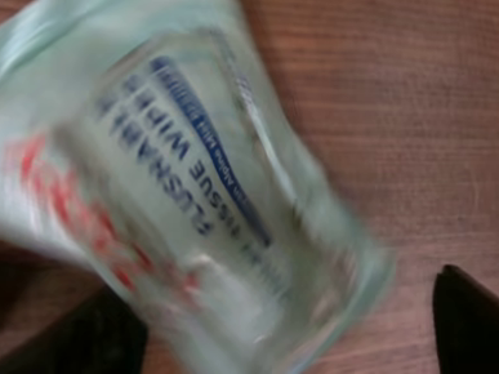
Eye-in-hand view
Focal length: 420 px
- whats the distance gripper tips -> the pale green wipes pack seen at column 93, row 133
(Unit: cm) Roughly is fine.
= 7
